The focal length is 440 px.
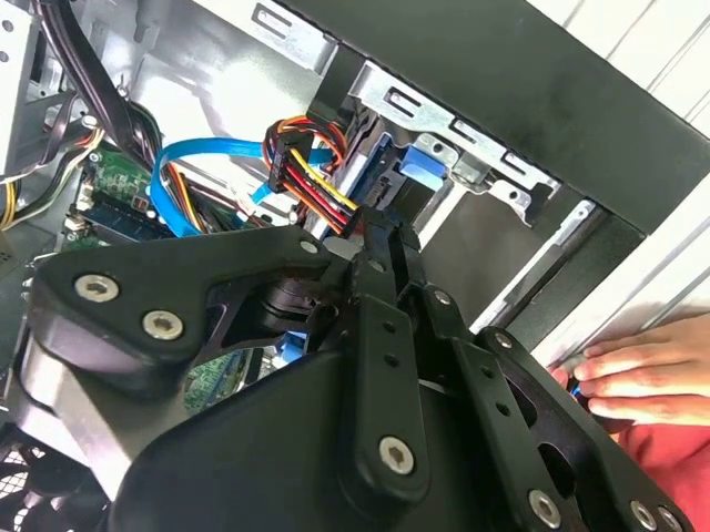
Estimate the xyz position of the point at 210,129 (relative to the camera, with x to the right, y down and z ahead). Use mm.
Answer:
(-103, -97, 317)

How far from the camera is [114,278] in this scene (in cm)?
7.2

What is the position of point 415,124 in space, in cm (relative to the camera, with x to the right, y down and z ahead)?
(2.1, -4.7, 14.8)

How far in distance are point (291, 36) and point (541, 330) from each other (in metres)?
0.148

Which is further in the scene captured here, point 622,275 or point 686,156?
point 622,275

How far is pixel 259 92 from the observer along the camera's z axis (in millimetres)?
303

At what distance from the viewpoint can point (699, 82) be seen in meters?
0.300

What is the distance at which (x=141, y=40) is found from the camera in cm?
23.3

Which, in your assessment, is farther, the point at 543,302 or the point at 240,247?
the point at 543,302

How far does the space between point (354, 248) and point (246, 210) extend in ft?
0.533

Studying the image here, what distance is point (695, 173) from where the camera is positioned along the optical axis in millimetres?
151

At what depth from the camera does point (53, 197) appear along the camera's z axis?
12.62 inches

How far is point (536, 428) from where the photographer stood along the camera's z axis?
101mm

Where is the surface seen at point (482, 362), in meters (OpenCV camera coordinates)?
(0.028, 0.021, 0.094)

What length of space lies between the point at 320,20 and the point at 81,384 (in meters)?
0.114

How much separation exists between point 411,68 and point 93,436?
0.408 feet

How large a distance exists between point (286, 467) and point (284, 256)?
5.3cm

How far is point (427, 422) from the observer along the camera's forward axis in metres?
0.081

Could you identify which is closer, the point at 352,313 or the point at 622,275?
the point at 352,313

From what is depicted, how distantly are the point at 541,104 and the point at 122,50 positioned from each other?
0.218 metres

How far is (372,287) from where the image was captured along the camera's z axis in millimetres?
109

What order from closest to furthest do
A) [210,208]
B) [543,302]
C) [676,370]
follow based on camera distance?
[543,302] → [210,208] → [676,370]

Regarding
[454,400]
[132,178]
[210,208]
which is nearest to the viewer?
[454,400]
